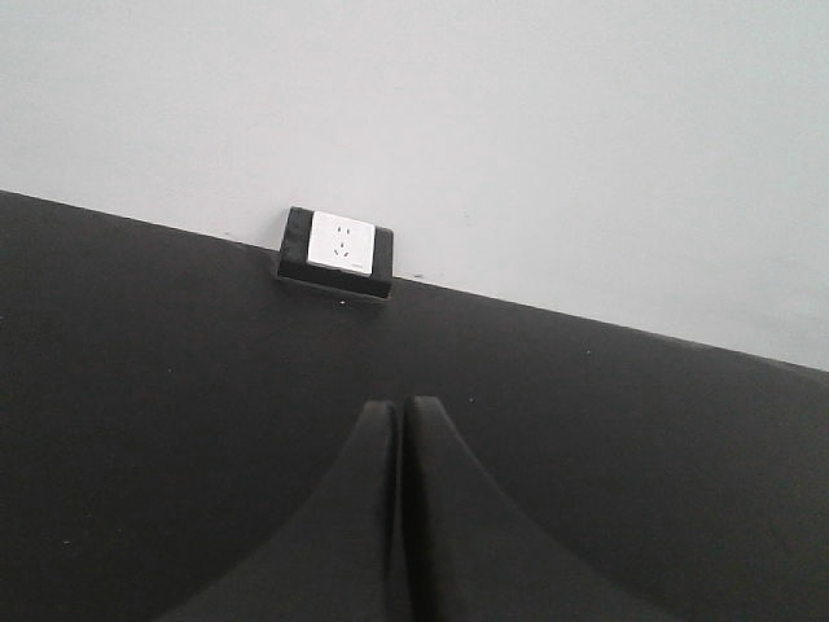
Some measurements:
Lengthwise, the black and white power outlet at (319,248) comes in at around 15 centimeters.
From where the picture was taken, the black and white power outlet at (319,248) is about 82 centimeters away.
